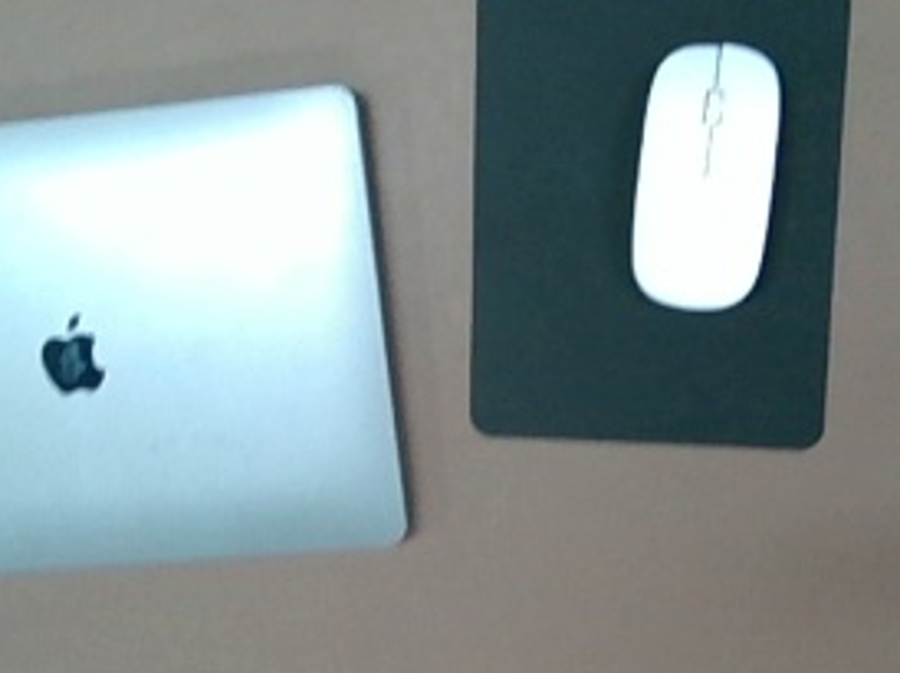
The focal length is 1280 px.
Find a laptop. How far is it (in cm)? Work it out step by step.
Pixel: (73, 343)
Endpoints: (44, 118), (96, 562)
Apparent size = √((96 - 44)² + (562 - 118)²) = 447 px
Physical size ≈ 21.1 cm
Distance = focal length × physical size / apparent size = 1280 × 21.1 / 447 = 60.4 cm
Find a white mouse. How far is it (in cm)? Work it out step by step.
Pixel: (714, 106)
Endpoints: (691, 311), (720, 43)
Apparent size = √((720 - 691)² + (311 - 43)²) = 270 px
Physical size ≈ 11.6 cm
Distance = focal length × physical size / apparent size = 1280 × 11.6 / 270 = 55.0 cm
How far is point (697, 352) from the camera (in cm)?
58.8
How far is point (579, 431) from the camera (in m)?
0.599
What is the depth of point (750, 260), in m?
0.564
